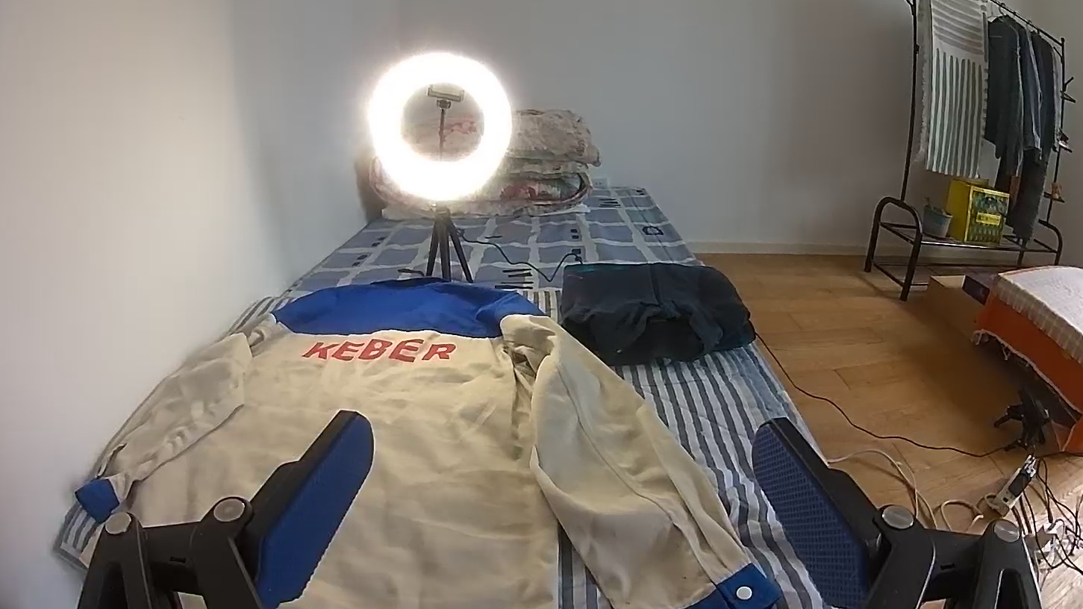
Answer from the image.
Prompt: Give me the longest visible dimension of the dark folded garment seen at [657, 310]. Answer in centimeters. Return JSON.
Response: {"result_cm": 31.2}

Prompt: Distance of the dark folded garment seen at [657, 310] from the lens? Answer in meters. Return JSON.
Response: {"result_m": 0.720}

